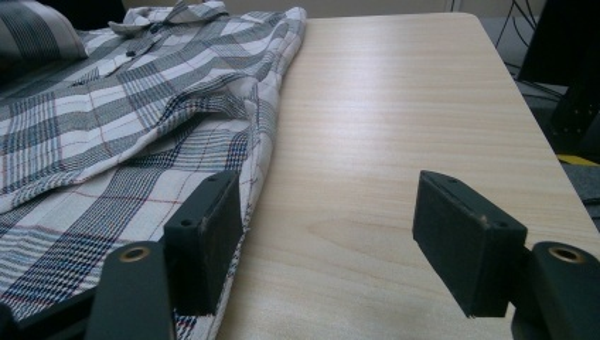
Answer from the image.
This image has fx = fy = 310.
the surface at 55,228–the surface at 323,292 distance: 15.4 cm
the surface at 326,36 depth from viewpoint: 35.5 cm
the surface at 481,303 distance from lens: 6.9 cm
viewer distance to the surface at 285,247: 14.7 cm
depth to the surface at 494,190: 15.9 cm
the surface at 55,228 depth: 17.1 cm
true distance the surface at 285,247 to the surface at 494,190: 11.2 cm
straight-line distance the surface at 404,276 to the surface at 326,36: 30.2 cm
